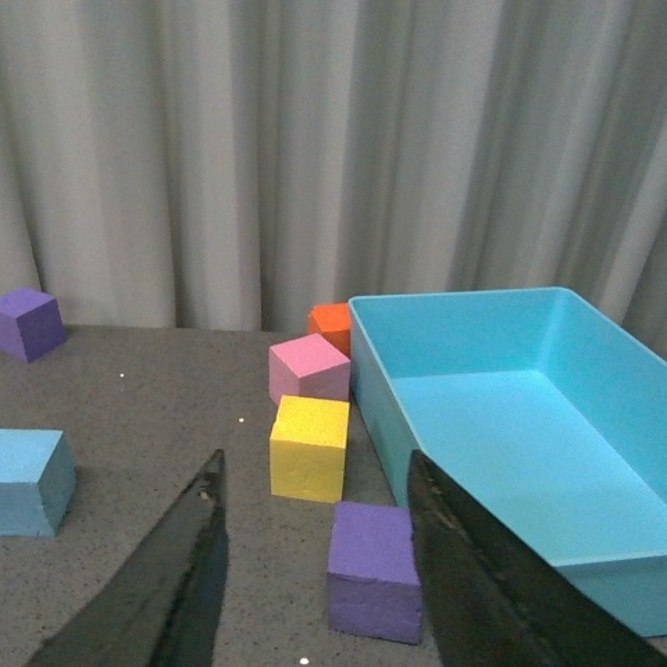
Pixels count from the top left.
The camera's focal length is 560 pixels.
What movement along the gripper's own three axes takes its tips to the purple cube near x=375, y=600? Roughly is fine. Right by 6 cm, then down by 24 cm, then forward by 14 cm.
